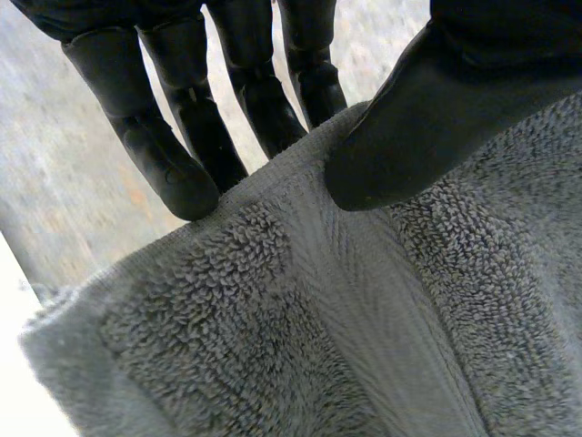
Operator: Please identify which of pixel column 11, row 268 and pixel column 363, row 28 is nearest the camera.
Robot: Pixel column 11, row 268 is the nearer one.
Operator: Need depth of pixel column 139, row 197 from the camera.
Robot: Estimated at 624 mm.
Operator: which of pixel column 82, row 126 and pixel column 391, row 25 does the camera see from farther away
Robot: Looks like pixel column 391, row 25.
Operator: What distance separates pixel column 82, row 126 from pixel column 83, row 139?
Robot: Around 25 mm, point to point.
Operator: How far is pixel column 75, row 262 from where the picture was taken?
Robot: Depth: 603 mm.
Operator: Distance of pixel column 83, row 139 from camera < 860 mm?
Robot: yes
